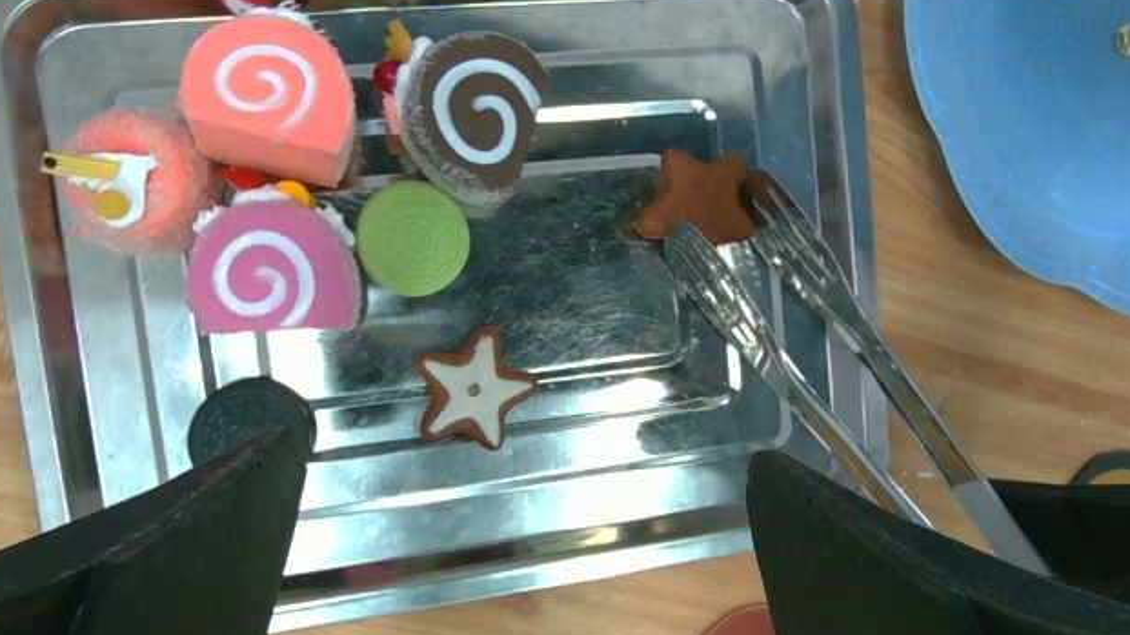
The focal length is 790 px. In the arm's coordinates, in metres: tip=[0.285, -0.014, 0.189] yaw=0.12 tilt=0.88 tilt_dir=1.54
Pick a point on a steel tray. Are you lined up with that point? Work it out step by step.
Steel tray: at (13, 282)
Where the gripper would land if lowered straight down: (453, 403)
Offset right in the image: about -0.162 m
Offset up in the image: about 0.043 m
Image right, in the arm's axes = (cos(yaw), sin(yaw)) = (cos(0.12), sin(0.12)) = (0.993, 0.120)
Image up, in the arm's axes = (-sin(yaw), cos(yaw)) = (-0.120, 0.993)
Move = offset right * image right + offset up * image up = -0.162 * (0.993, 0.120) + 0.043 * (-0.120, 0.993) = (-0.166, 0.023) m
New position = tip + move = (0.285, -0.014) + (-0.166, 0.023) = (0.119, 0.009) m
Length of the move = sqrt((-0.166)^2 + 0.023^2) = 0.168 m
Lined up (within 0.02 m)? 0.168 >= 0.02, so no
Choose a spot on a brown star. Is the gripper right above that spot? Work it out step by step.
Brown star: at (703, 191)
Where the gripper would land if lowered straight down: (453, 403)
Offset right in the image: about 0.099 m
Offset up in the image: about 0.088 m
Image right, in the arm's axes = (cos(yaw), sin(yaw)) = (cos(0.12), sin(0.12)) = (0.993, 0.120)
Image up, in the arm's axes = (-sin(yaw), cos(yaw)) = (-0.120, 0.993)
Move = offset right * image right + offset up * image up = 0.099 * (0.993, 0.120) + 0.088 * (-0.120, 0.993) = (0.088, 0.099) m
New position = tip + move = (0.285, -0.014) + (0.088, 0.099) = (0.373, 0.085) m
Length of the move = sqrt(0.088^2 + 0.099^2) = 0.132 m
Lined up (within 0.02 m)? 0.132 >= 0.02, so no
